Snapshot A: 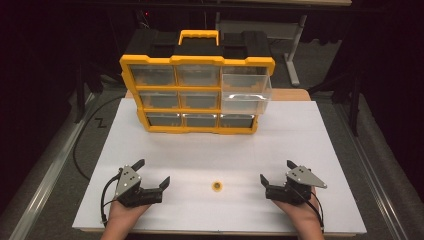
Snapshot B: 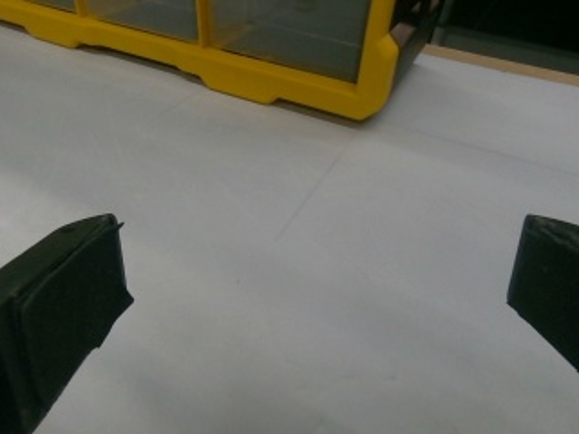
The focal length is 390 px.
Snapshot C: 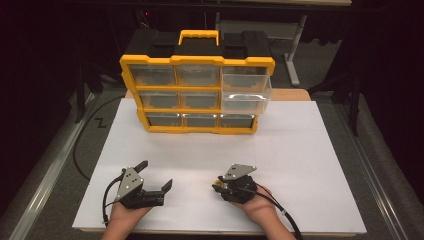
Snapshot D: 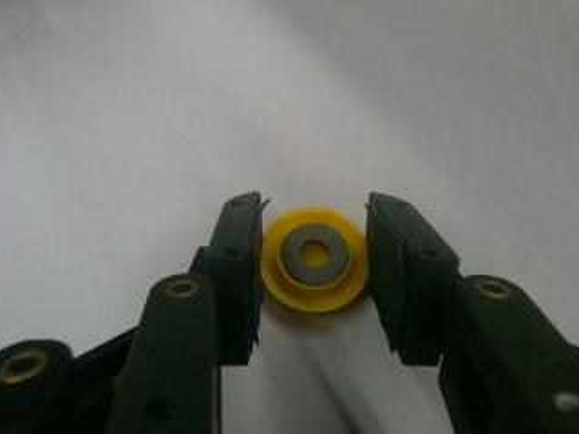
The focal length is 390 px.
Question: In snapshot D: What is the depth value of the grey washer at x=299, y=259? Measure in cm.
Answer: Close to 9.0 cm.

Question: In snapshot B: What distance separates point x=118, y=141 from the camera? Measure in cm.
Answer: I'd say 23.2 cm.

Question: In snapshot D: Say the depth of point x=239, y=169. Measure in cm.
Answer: Roughly 12.5 cm from the viewpoint.

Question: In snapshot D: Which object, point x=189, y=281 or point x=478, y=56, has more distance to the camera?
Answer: I'd go with point x=478, y=56.

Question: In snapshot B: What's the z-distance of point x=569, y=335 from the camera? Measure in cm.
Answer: It's about 7.7 cm away.

